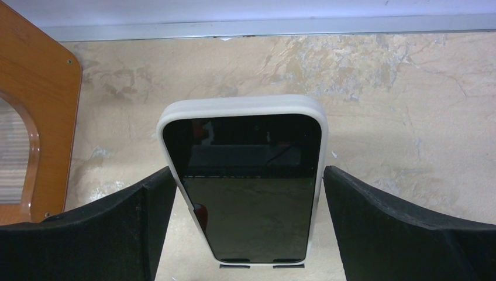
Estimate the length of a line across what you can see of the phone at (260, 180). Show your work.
Real size ≈ 7.3 cm
Opposite edges: (176, 180), (320, 180)
Size in the image = 320 - 176 = 144 px
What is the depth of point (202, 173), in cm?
12.6
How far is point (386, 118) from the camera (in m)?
0.276
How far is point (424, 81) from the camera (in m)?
0.282
